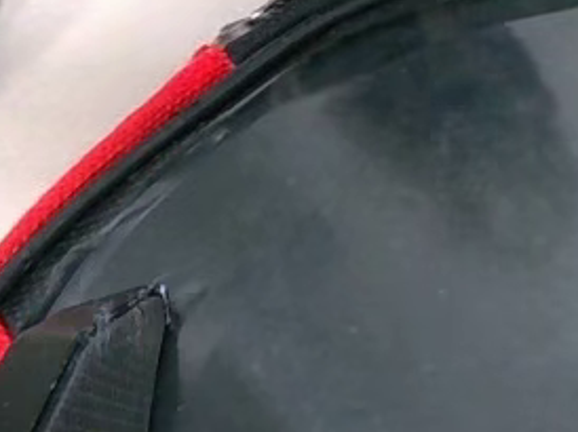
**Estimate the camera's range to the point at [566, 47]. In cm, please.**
Maybe 12.4 cm.

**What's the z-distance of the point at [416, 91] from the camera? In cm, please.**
12.1 cm or so.

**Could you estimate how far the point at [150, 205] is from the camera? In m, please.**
That's 0.113 m.

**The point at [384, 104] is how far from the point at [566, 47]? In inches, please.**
They're about 1.2 in apart.

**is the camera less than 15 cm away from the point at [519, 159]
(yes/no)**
yes

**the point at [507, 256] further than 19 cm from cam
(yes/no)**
no

